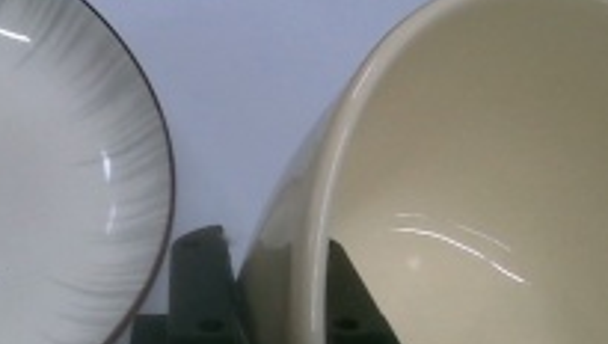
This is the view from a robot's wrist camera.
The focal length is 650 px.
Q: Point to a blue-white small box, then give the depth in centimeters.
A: No blue-white small box visible
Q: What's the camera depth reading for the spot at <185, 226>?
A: 23.3 cm
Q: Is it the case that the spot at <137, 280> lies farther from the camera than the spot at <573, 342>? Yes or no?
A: Yes
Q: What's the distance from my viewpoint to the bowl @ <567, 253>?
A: 13.9 cm
